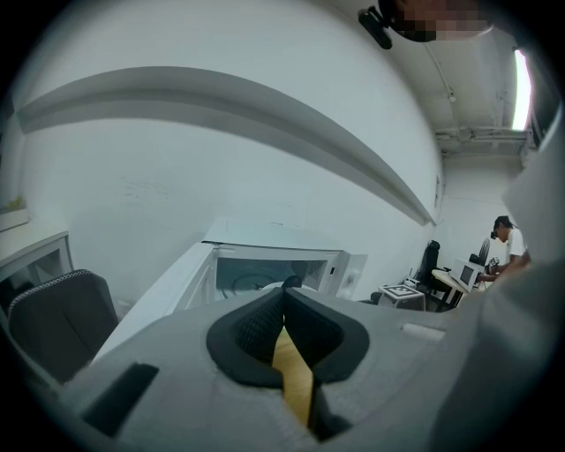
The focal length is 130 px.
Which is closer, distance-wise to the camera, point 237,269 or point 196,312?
point 196,312

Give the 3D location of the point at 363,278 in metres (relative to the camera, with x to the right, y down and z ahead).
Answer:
(0.720, 0.488, 1.043)

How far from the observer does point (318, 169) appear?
0.65m

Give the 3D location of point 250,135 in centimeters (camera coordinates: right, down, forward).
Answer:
(-13.9, -37.8, 49.6)

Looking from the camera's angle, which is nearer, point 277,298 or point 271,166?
point 277,298

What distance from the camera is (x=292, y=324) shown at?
0.09 meters

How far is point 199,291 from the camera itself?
156 mm

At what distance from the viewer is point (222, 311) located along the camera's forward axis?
2.64 inches

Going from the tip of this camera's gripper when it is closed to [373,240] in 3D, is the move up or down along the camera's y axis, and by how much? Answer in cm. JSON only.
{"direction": "down", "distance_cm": 8.3}

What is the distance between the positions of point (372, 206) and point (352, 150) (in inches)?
18.03

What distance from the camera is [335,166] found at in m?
0.69

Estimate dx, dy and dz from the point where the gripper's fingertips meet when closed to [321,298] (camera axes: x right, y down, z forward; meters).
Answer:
(0.019, -0.001, -0.025)

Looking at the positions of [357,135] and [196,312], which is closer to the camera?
[196,312]

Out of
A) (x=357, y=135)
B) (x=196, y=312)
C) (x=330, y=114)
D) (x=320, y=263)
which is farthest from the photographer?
(x=357, y=135)

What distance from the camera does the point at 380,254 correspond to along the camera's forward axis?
1.08 m

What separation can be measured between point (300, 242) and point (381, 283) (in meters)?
1.58

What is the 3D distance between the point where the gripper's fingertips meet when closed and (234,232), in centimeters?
23.9

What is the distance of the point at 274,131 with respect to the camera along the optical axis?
531 mm

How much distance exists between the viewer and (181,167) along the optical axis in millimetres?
421

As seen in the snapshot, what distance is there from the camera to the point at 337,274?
362mm

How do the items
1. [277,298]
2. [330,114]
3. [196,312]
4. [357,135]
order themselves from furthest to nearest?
[357,135] → [330,114] → [277,298] → [196,312]

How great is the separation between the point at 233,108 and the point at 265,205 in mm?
454

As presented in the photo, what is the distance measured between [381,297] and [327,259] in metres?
0.18

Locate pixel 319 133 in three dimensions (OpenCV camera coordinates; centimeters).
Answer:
(18.3, -45.9, 58.6)

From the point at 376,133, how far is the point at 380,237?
2.763 ft

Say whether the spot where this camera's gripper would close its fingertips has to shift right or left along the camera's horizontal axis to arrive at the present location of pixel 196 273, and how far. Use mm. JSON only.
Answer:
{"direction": "left", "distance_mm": 106}

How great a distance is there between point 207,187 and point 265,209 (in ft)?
0.84
